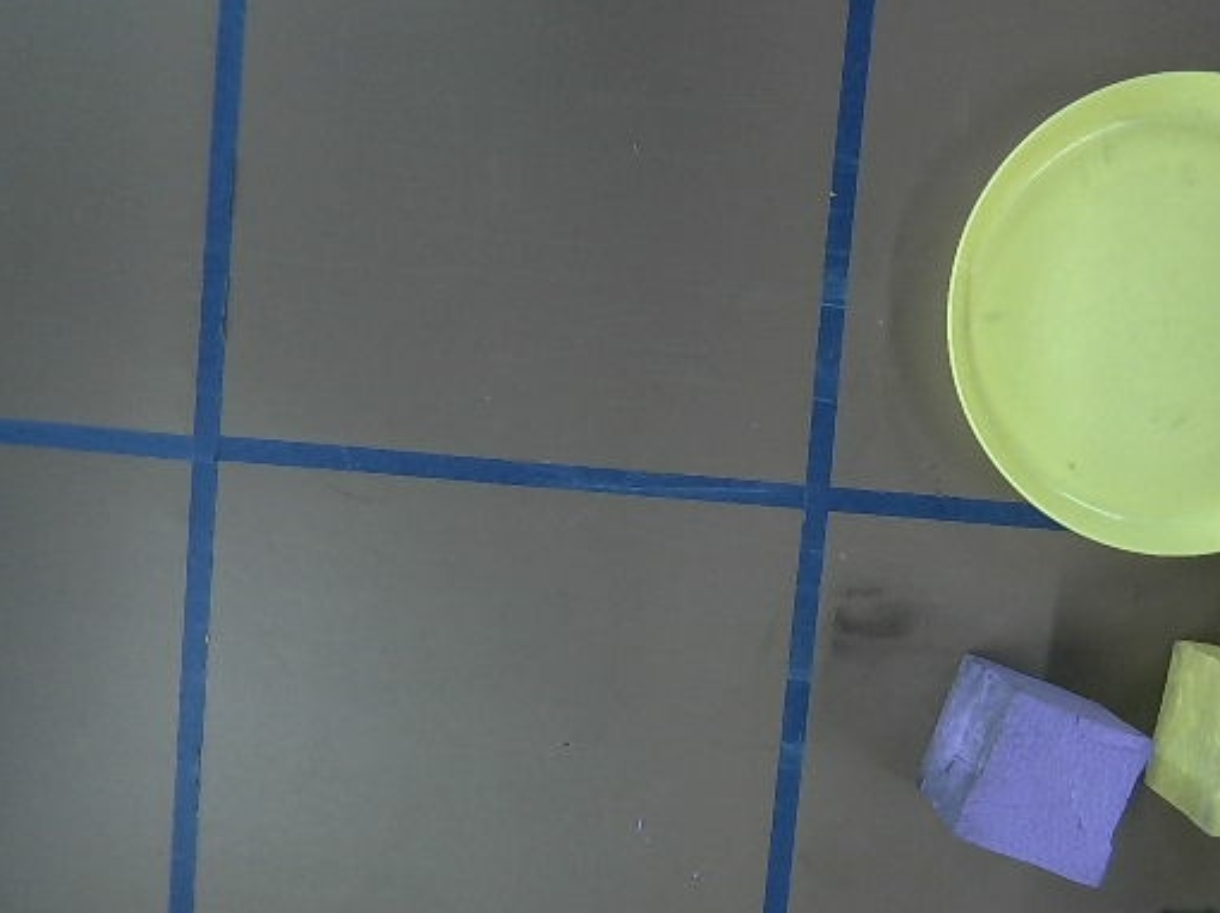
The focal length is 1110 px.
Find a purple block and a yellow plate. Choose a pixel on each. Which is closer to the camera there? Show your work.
Purple block: pixel (1034, 768), depth ≈ 39.5 cm
Yellow plate: pixel (1182, 314), depth ≈ 44.3 cm
Compare the depths: 39.5 < 44.3
Answer: purple block
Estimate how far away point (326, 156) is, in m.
0.429
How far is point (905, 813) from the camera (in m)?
0.459
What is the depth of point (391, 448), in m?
0.439
